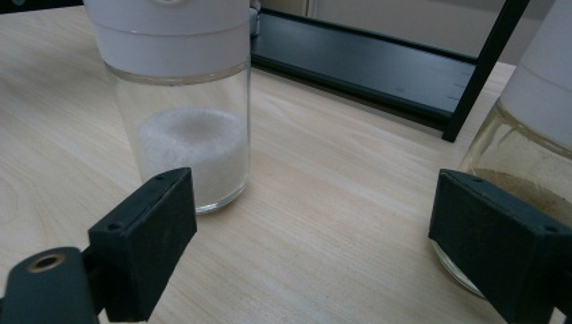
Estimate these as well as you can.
<question>What's the distance to the spot at (422, 203) from the camera position, in cm? Digits only.</question>
<answer>18.3</answer>
<question>Is the spot at (440, 104) more distant from the camera than 42cm?</question>
<answer>No</answer>
<question>What's the distance to the spot at (277, 64) from the camera position, in cm? Digits only.</question>
<answer>30.9</answer>
<question>How far is the spot at (553, 111) from where the picture was taken, in cm? Digits only.</question>
<answer>8.9</answer>
